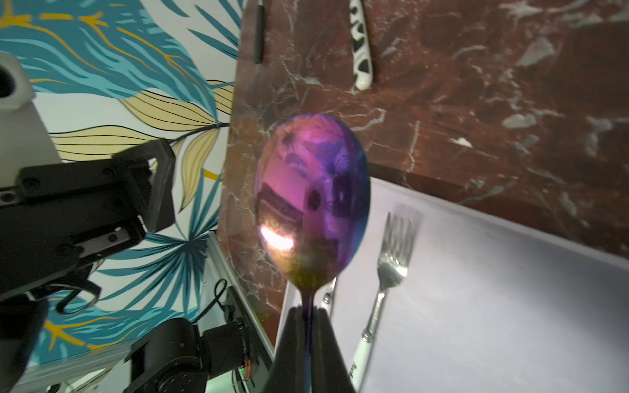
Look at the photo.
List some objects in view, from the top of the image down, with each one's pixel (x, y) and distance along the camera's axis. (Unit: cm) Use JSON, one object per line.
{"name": "black handle", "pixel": [259, 42], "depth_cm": 36.0}
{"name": "black and white handle", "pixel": [362, 66], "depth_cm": 18.3}
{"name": "silver fork", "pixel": [399, 234], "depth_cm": 16.4}
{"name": "white tray", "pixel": [485, 303], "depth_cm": 12.3}
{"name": "black and white handle", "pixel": [326, 304], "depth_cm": 21.5}
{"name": "black and white handle", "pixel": [358, 368], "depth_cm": 18.1}

